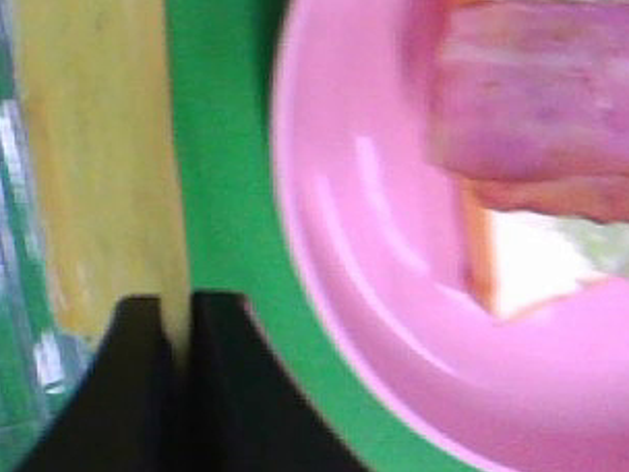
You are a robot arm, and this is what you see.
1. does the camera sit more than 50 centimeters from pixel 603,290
no
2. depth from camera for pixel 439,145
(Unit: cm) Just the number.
24.9
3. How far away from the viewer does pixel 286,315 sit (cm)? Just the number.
29.4
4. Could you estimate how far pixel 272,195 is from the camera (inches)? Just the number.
11.1
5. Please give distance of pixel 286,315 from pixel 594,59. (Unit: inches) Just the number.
4.2
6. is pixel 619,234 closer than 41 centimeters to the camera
yes
